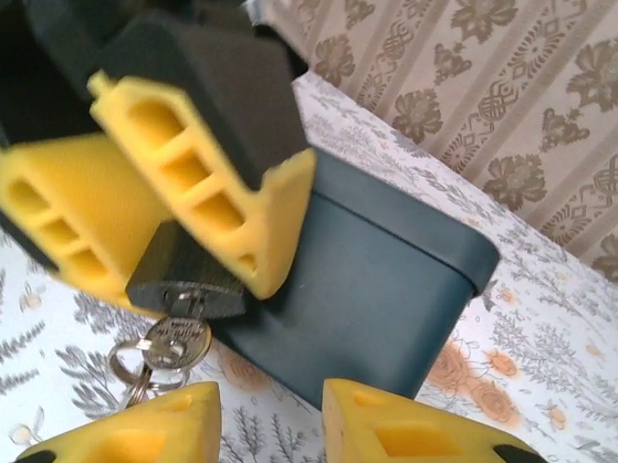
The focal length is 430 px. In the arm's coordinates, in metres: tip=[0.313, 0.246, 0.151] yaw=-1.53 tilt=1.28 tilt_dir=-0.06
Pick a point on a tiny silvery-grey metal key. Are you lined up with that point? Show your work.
Tiny silvery-grey metal key: at (176, 340)
Spot straight below the gripper: below the image
Offset right in the image ≈ -0.022 m
Offset up in the image ≈ 0.016 m
Image right, in the arm's axes = (cos(yaw), sin(yaw)) = (cos(-1.53), sin(-1.53)) = (0.041, -0.999)
Image up, in the arm's axes = (-sin(yaw), cos(yaw)) = (0.999, 0.041)
Move = offset right × image right + offset up × image up = -0.022 × (0.041, -0.999) + 0.016 × (0.999, 0.041) = (0.015, 0.023) m
Goal = tip + move = (0.313, 0.246) + (0.015, 0.023) = (0.328, 0.269) m
Distance to move = √(0.015² + 0.023²) = 0.027 m
Lined up (within 0.02 m)? 0.027 ≥ 0.02, so no
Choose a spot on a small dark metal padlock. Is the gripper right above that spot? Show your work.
Small dark metal padlock: at (169, 271)
Spot straight below the gripper: below the image
Offset right in the image ≈ -0.028 m
Offset up in the image ≈ 0.031 m
Image right, in the arm's axes = (cos(yaw), sin(yaw)) = (cos(-1.53), sin(-1.53)) = (0.041, -0.999)
Image up, in the arm's axes = (-sin(yaw), cos(yaw)) = (0.999, 0.041)
Move = offset right × image right + offset up × image up = -0.028 × (0.041, -0.999) + 0.031 × (0.999, 0.041) = (0.030, 0.029) m
Goal = tip + move = (0.313, 0.246) + (0.030, 0.029) = (0.343, 0.275) m
Distance to move = √(0.030² + 0.029²) = 0.042 m
Lined up (within 0.02 m)? 0.042 ≥ 0.02, so no
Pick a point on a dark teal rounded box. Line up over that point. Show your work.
Dark teal rounded box: at (386, 292)
Spot straight below the gripper: below the image
Offset right in the image ≈ 0.039 m
Offset up in the image ≈ 0.042 m
Image right, in the arm's axes = (cos(yaw), sin(yaw)) = (cos(-1.53), sin(-1.53)) = (0.041, -0.999)
Image up, in the arm's axes = (-sin(yaw), cos(yaw)) = (0.999, 0.041)
Move = offset right × image right + offset up × image up = 0.039 × (0.041, -0.999) + 0.042 × (0.999, 0.041) = (0.044, -0.037) m
Goal = tip + move = (0.313, 0.246) + (0.044, -0.037) = (0.357, 0.209) m
Distance to move = √(0.044² + (-0.037)²) = 0.057 m
Lined up before moving (within 0.02 m)? 0.057 ≥ 0.02, so no
